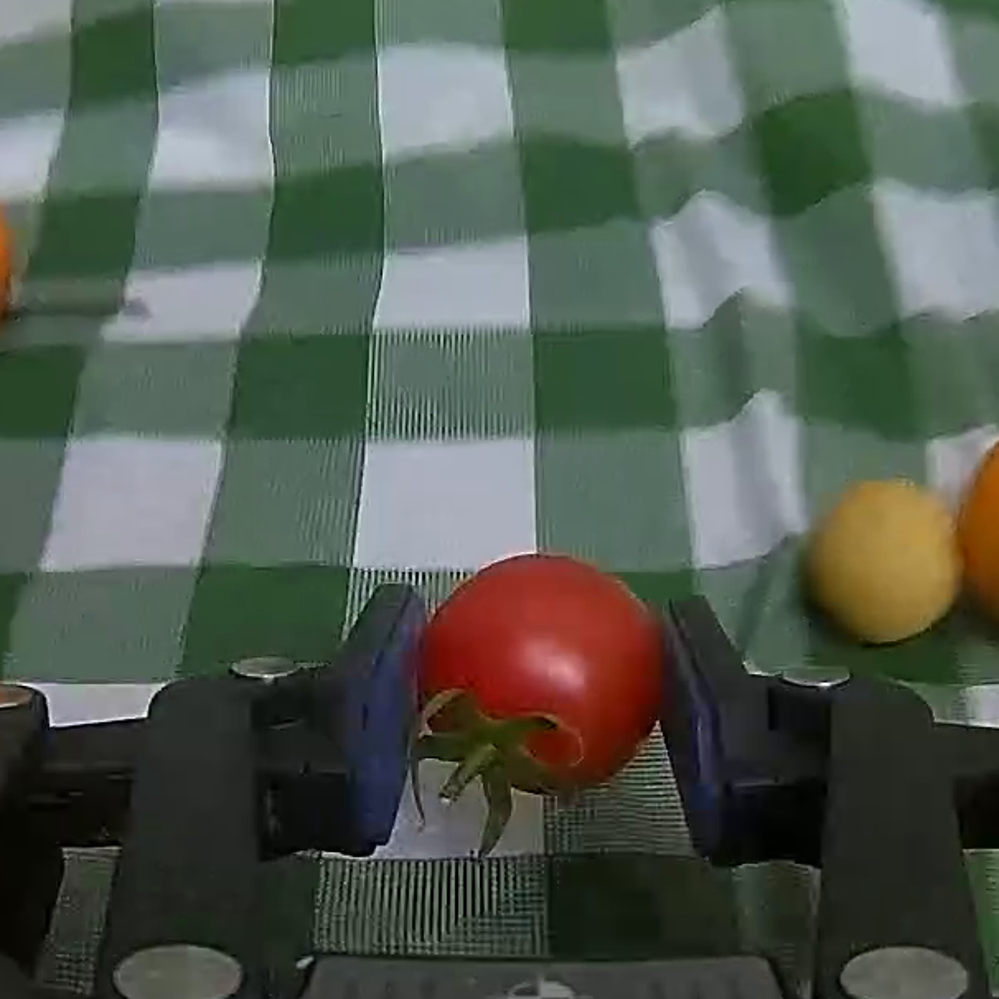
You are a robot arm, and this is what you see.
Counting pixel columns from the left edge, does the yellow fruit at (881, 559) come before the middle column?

No.

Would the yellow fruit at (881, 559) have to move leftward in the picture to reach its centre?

Yes.

